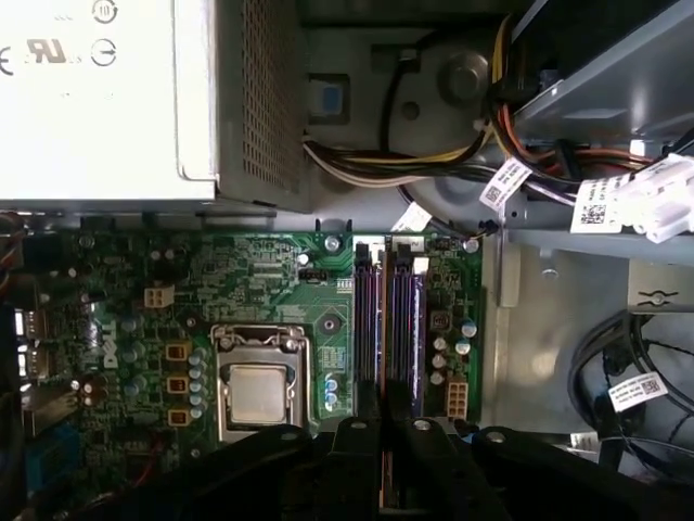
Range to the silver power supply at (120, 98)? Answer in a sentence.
From the lens, the silver power supply at (120, 98) is about 3.2 inches away.

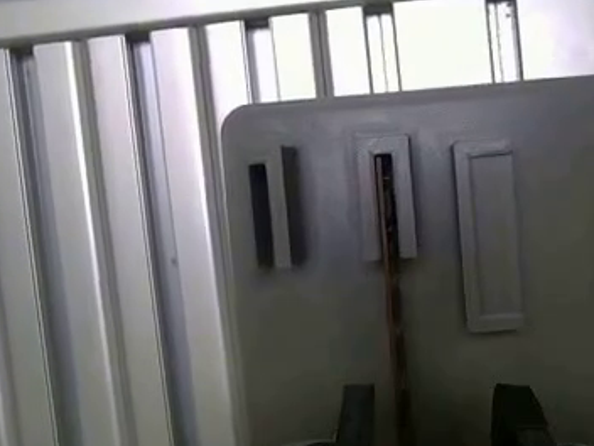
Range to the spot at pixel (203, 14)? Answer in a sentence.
From the lens, the spot at pixel (203, 14) is about 8.7 inches away.

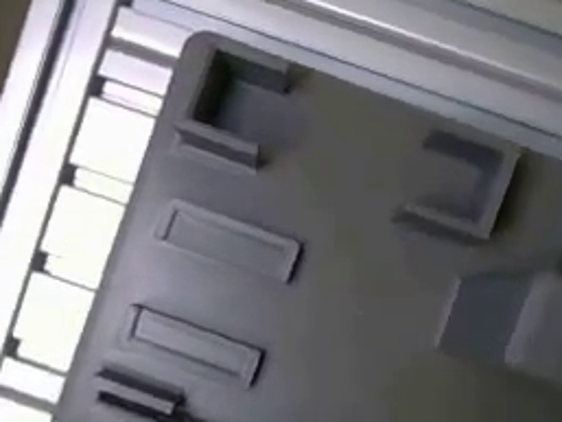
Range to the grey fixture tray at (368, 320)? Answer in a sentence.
From the lens, the grey fixture tray at (368, 320) is about 14.3 inches away.

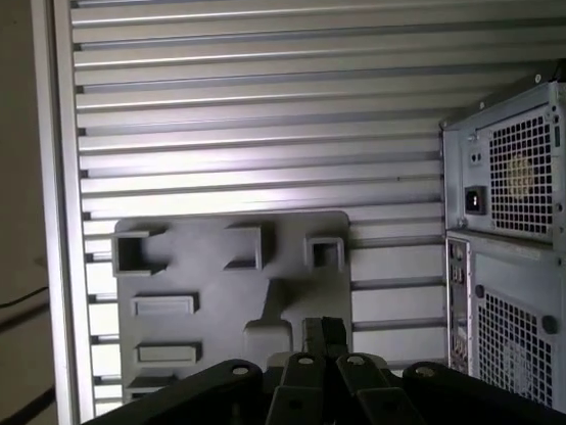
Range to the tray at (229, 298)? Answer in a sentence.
From the lens, the tray at (229, 298) is about 14.8 inches away.

